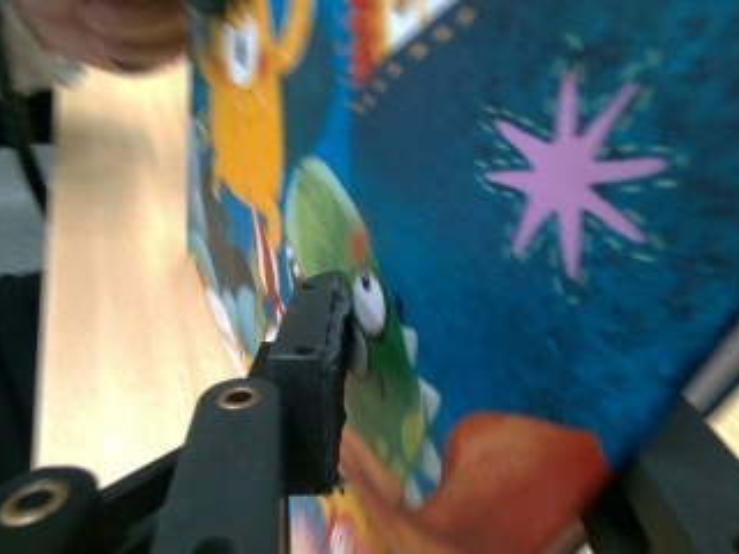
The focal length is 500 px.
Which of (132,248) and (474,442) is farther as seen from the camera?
(132,248)

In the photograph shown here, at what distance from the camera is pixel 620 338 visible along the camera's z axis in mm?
64

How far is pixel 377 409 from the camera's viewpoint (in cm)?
9.6

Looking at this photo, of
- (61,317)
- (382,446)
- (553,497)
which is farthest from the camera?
(61,317)

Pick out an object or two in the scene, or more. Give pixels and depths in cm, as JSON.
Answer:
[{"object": "cover", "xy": [576, 231], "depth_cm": 6.8}]

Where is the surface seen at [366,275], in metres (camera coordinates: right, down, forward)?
(-0.001, 0.000, 0.092)

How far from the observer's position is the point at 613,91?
61 millimetres

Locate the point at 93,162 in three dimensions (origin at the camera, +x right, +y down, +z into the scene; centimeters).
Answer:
(-17.9, -7.4, 32.4)

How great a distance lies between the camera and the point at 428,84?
0.070m

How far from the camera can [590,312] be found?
68 mm

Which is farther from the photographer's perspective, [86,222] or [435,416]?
[86,222]

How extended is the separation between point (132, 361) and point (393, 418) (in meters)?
0.160

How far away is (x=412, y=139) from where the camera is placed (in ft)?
0.246

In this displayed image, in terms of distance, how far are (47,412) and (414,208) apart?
18.3 centimetres

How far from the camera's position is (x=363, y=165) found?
0.287 ft

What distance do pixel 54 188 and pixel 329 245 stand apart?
0.268 metres

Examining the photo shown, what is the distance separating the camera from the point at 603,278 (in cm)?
6.6

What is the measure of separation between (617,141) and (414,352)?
4.3cm
